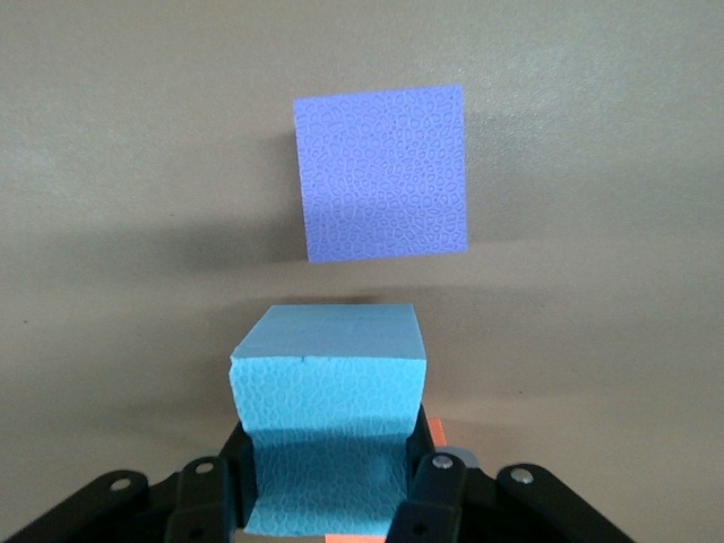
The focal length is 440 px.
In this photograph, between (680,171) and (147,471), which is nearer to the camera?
(680,171)

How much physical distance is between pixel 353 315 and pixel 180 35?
0.15 metres

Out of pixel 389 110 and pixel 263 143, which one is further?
pixel 263 143

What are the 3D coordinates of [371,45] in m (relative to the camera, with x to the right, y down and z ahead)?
(0.003, -0.103, 0.196)

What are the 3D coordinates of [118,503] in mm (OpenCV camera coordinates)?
(-59, 55, 103)

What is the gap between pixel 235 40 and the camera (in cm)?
19.7

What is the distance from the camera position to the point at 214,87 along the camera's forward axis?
0.20 meters

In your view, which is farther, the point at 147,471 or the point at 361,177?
the point at 147,471

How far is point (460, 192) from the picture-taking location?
150mm

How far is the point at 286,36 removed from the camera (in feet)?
0.64

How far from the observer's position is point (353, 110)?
0.14 meters

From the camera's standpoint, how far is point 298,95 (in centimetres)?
20.2

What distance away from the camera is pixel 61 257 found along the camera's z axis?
22.1 cm

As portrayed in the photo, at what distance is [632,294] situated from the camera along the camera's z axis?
0.22 meters

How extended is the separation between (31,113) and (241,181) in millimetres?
104

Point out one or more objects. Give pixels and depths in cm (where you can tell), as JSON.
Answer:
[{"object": "blue block", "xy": [328, 385], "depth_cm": 12.9}, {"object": "orange block", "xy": [436, 431]}, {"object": "purple block", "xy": [382, 173], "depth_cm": 14.9}]

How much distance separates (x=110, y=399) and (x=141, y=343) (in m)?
0.04

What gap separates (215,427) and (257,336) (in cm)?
12.4
